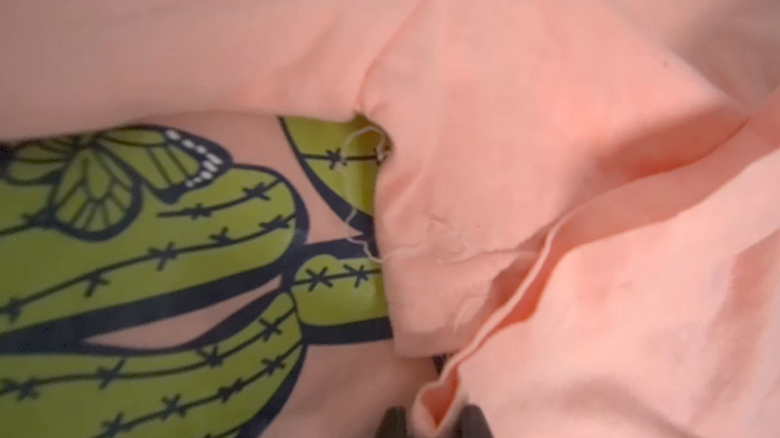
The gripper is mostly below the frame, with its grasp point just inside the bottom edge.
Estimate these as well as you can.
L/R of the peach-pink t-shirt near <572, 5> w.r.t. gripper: right
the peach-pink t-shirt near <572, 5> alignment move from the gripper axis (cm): right: 4, up: 8
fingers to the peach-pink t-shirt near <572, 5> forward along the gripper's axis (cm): 6
